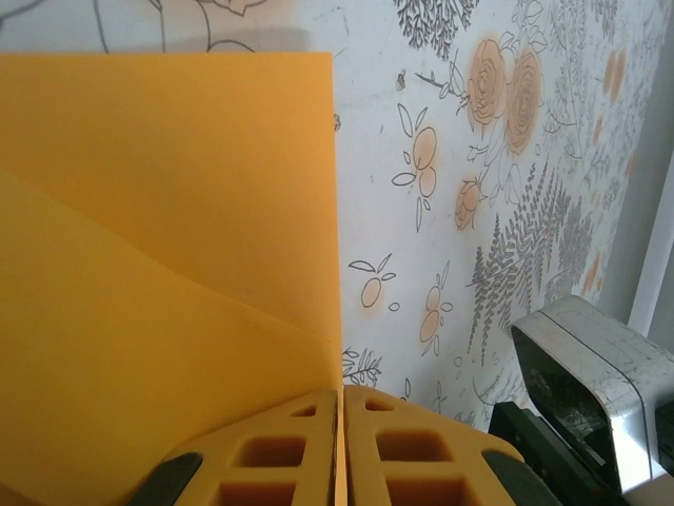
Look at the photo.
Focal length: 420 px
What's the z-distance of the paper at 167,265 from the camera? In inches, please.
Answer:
The camera is 2.4 in from the paper at 167,265.
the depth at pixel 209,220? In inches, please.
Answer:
Pixel 209,220 sits about 2.5 in away.
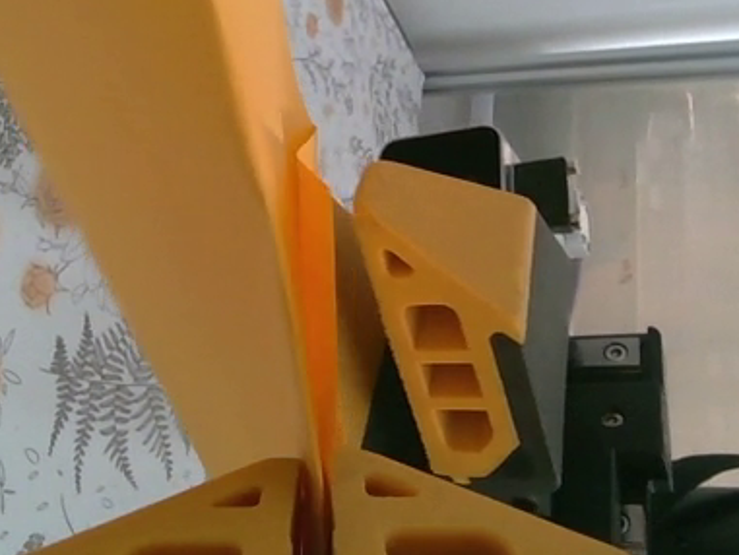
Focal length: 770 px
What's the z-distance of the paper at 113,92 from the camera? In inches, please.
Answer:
The camera is 3.5 in from the paper at 113,92.
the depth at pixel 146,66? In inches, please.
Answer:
Pixel 146,66 sits about 3.4 in away.
